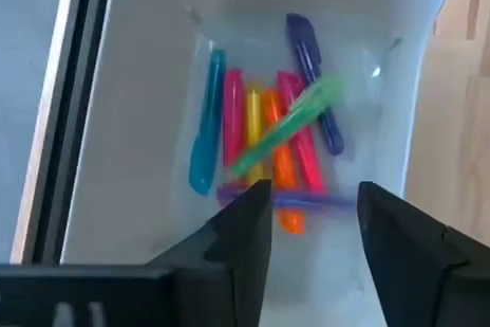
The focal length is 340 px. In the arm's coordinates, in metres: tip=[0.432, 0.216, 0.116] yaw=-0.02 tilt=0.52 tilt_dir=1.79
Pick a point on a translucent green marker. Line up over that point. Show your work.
Translucent green marker: at (322, 92)
Going straight down, the gripper lands at: (330, 197)
Error right in the picture ≈ -0.002 m
Error up in the picture ≈ 0.058 m
Picture right, in the arm's axes = (cos(yaw), sin(yaw)) = (cos(-0.02), sin(-0.02)) = (1.000, -0.020)
Picture up, in the arm's axes = (-sin(yaw), cos(yaw)) = (0.020, 1.000)
Move = error right × picture right + error up × picture up = -0.002 × (1.000, -0.020) + 0.058 × (0.020, 1.000) = (-0.001, 0.058) m
Target = tip + move = (0.432, 0.216) + (-0.001, 0.058) = (0.431, 0.274) m
Distance to move = √((-0.001)² + 0.058²) = 0.058 m
Lined up before the move (within 0.02 m)? 0.058 ≥ 0.02, so no
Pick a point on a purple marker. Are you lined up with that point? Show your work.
Purple marker: at (299, 25)
Going straight down, the gripper lands at: (330, 197)
Error right in the picture ≈ -0.016 m
Error up in the picture ≈ 0.103 m
Picture right, in the arm's axes = (cos(yaw), sin(yaw)) = (cos(-0.02), sin(-0.02)) = (1.000, -0.020)
Picture up, in the arm's axes = (-sin(yaw), cos(yaw)) = (0.020, 1.000)
Move = error right × picture right + error up × picture up = -0.016 × (1.000, -0.020) + 0.103 × (0.020, 1.000) = (-0.014, 0.103) m
Target = tip + move = (0.432, 0.216) + (-0.014, 0.103) = (0.418, 0.319) m
Distance to move = √((-0.014)² + 0.103²) = 0.104 m
Lined up (within 0.02 m)? 0.104 ≥ 0.02, so no
